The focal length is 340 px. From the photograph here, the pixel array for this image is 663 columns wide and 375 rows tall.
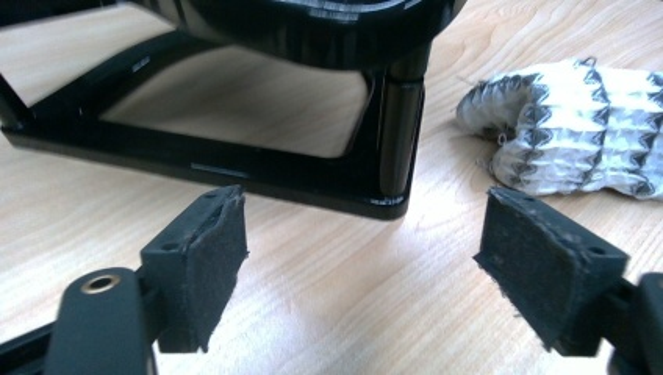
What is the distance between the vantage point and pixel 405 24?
0.360ft

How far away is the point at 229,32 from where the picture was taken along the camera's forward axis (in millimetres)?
117

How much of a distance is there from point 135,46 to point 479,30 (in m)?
0.33

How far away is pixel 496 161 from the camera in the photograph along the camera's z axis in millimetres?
197

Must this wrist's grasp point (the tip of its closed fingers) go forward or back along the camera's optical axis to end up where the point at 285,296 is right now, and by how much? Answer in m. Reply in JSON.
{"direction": "forward", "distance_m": 0.039}

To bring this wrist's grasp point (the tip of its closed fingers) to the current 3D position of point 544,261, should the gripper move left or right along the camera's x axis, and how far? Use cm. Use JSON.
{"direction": "right", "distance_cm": 3.6}

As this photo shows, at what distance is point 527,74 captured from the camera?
17.2 cm

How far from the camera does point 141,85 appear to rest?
11.17 inches

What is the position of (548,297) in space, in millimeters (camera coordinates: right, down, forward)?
(46, 23, 72)

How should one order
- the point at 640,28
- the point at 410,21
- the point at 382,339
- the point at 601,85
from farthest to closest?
the point at 640,28
the point at 601,85
the point at 382,339
the point at 410,21

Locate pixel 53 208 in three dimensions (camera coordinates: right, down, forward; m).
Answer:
(-0.156, 0.012, 0.189)

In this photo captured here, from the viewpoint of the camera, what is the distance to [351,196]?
181mm

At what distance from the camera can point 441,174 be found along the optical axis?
0.20 metres

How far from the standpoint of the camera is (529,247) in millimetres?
78

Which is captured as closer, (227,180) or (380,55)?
(380,55)

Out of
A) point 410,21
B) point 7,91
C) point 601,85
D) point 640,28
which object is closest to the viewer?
point 410,21

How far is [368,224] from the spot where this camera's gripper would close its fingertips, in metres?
0.07

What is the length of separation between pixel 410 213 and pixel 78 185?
19.6cm

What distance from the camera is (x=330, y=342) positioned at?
5.46 inches

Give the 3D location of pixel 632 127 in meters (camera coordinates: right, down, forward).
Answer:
(0.151, -0.030, 0.169)

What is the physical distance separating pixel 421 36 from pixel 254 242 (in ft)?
0.40

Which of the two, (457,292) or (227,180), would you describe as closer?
(457,292)

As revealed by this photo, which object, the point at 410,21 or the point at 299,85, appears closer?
the point at 410,21

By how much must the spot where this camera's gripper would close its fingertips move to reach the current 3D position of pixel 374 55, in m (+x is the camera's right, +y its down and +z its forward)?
(0.005, -0.052, 0.000)

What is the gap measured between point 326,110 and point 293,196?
0.09 m

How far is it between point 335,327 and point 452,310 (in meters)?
0.05

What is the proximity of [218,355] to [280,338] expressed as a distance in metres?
0.03
